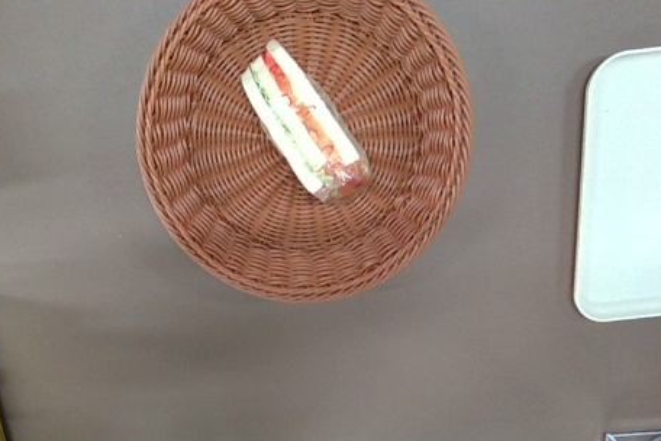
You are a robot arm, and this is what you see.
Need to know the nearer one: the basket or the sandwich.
sandwich
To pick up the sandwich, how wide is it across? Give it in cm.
5.4
